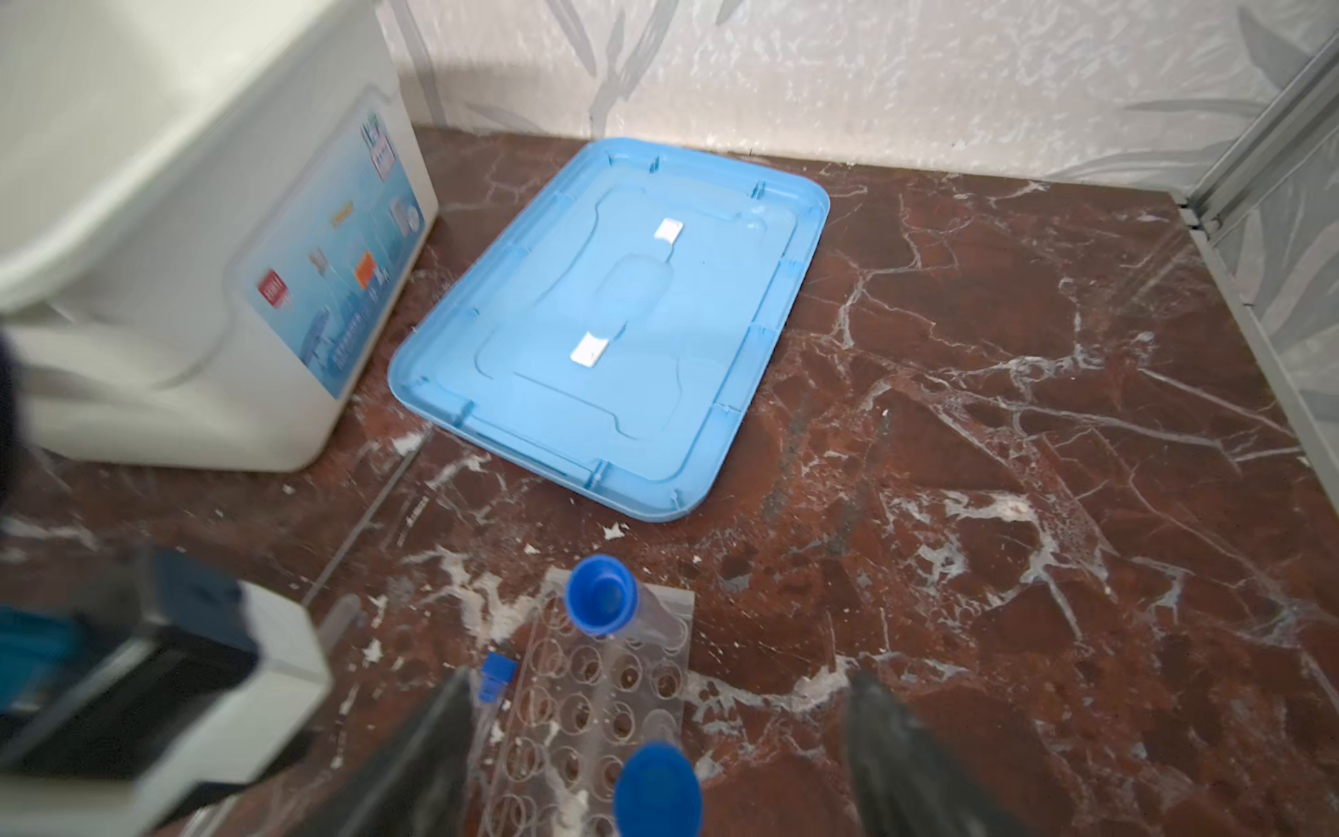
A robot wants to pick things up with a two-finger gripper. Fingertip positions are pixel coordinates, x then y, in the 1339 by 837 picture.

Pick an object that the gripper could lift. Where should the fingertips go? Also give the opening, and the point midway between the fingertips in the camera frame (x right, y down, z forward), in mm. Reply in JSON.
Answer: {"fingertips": [[483, 727], [517, 637]], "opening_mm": 41, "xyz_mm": [-78, 126, 244]}

